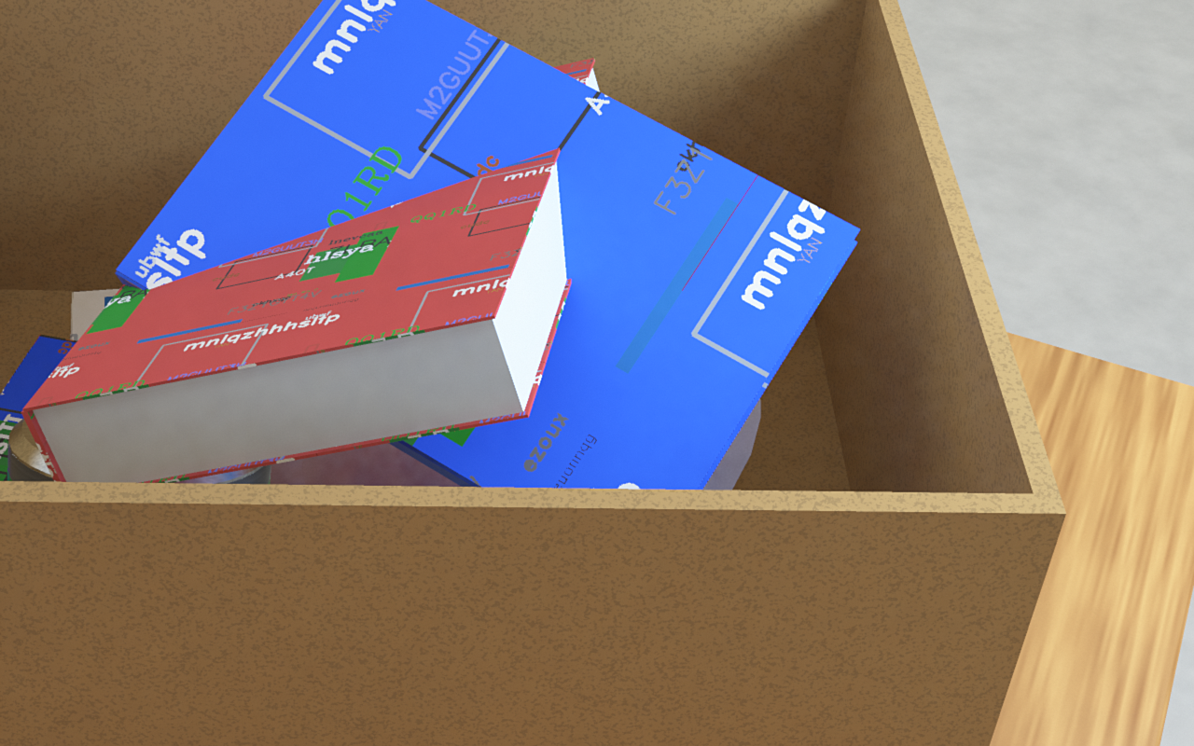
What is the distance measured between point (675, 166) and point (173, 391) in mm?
184

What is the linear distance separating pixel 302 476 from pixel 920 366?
22.5 cm

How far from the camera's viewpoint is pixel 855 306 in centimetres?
73.2

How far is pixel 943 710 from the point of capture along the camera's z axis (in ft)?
1.81

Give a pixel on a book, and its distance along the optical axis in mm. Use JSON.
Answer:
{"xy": [636, 227], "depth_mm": 599}

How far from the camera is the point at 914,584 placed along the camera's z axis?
51.2 cm

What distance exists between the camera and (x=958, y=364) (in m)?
0.58

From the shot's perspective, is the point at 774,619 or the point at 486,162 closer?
the point at 774,619

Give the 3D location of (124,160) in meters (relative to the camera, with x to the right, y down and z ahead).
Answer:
(-0.196, -0.088, 0.756)

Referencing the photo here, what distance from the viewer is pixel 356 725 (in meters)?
0.54

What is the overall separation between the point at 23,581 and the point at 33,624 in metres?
0.02

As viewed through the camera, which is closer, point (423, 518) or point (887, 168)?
point (423, 518)

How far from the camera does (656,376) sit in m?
0.58

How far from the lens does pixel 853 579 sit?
510mm

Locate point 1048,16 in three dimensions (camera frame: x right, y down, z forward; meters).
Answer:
(0.582, -0.461, 2.351)

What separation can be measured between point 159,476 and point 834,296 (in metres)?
0.33

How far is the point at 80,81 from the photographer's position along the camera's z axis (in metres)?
0.73

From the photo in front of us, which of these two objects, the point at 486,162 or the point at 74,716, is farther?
the point at 486,162
